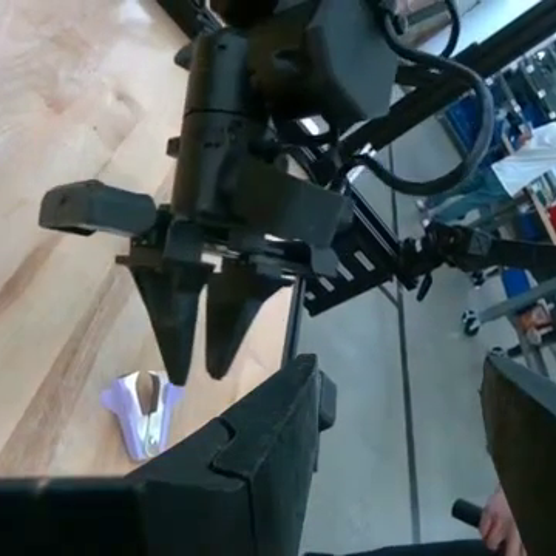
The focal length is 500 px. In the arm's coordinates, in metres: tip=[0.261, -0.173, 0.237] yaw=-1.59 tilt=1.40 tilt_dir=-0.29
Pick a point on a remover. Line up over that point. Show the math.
Remover: pixel (144, 416)
Going straight down, the gripper lands: left of the picture
Offset right in the picture ≈ 0.070 m
Offset up in the picture ≈ 0.121 m
Picture right, in the arm's axes = (cos(yaw), sin(yaw)) = (cos(-1.59), sin(-1.59)) = (-0.019, -1.000)
Picture up, in the arm's axes = (-sin(yaw), cos(yaw)) = (1.000, -0.019)
Move = offset right × picture right + offset up × picture up = 0.070 × (-0.019, -1.000) + 0.121 × (1.000, -0.019) = (0.120, -0.072) m
New position = tip + move = (0.261, -0.173) + (0.120, -0.072) = (0.381, -0.245) m
Length of the move = √(0.120² + (-0.072)²) = 0.140 m
Lined up to begin with (within 0.02 m)? 0.140 ≥ 0.02, so no
